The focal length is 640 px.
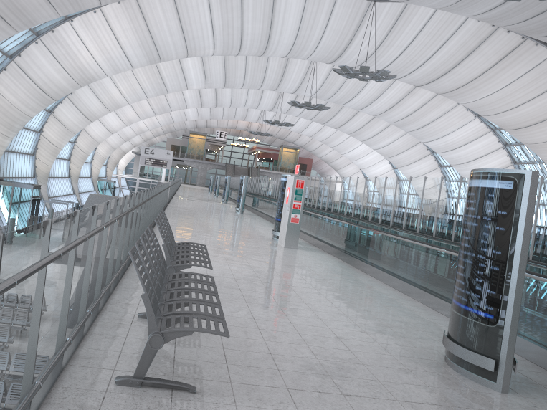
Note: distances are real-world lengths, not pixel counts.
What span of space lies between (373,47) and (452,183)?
111 feet

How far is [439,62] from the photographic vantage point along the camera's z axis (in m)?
45.5

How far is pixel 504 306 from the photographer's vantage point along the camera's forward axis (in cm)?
547

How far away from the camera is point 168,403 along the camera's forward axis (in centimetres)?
401

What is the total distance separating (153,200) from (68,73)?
30826 mm

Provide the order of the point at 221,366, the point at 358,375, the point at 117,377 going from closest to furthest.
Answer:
the point at 117,377 → the point at 221,366 → the point at 358,375

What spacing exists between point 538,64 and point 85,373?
45.0m

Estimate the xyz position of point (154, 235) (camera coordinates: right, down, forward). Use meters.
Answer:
(-1.17, 0.30, 6.24)

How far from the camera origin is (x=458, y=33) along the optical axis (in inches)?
1671

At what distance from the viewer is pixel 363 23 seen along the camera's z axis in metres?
42.6

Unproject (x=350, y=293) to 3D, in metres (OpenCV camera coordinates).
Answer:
(1.17, 1.36, 9.85)

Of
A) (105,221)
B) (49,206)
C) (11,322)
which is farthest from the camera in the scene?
(49,206)

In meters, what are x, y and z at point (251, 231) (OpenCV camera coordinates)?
(-0.71, 0.83, 20.27)

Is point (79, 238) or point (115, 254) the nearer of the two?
point (79, 238)

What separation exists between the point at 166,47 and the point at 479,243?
136 ft

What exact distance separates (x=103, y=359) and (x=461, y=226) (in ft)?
30.9

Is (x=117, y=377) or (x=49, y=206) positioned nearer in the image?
(x=117, y=377)

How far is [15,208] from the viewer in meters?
48.9

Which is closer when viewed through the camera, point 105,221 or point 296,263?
point 105,221

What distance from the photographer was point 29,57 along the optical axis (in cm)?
4060

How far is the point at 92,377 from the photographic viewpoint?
4.26m

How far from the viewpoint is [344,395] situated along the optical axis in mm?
4718

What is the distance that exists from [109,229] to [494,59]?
4206 cm
